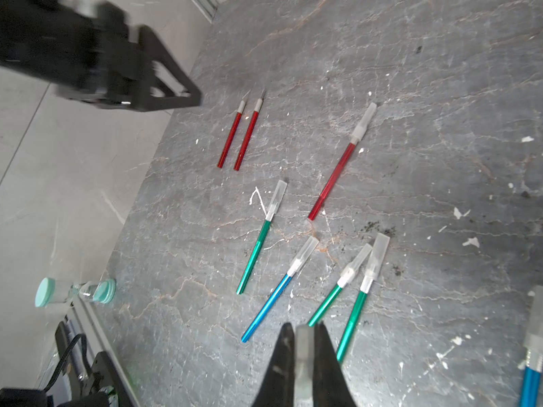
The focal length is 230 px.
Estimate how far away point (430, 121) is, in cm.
22.8
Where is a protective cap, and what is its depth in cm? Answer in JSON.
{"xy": [280, 188], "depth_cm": 29.5}
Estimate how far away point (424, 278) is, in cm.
19.6
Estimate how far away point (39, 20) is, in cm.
15.5
